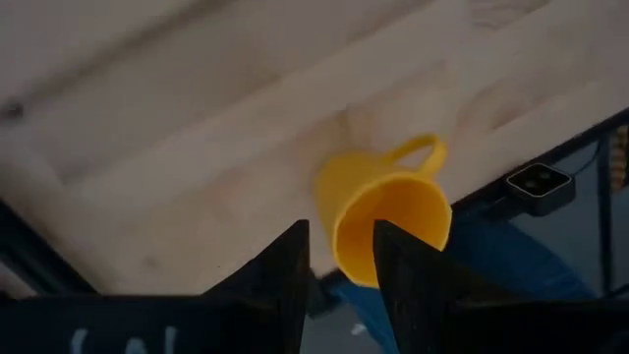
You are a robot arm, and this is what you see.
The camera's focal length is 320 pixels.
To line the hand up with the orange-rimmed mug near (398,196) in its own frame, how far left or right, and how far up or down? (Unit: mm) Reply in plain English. The sideways and vertical offset from the gripper's axis to the orange-rimmed mug near (398,196) is 57 mm to the right and 47 mm down.
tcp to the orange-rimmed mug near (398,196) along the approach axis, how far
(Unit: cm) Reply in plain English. Counting only the direction the gripper points, the orange-rimmed mug near (398,196) is ahead of the jaw tips by 14.7 cm.
